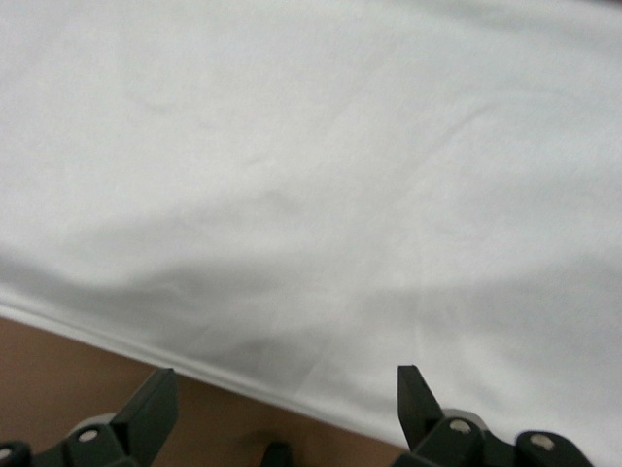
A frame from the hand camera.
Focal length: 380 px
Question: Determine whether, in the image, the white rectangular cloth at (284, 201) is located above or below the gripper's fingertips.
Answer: The white rectangular cloth at (284, 201) appears above the gripper's fingertips in the image.

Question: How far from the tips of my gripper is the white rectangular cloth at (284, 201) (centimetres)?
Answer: Estimated at 16 cm.

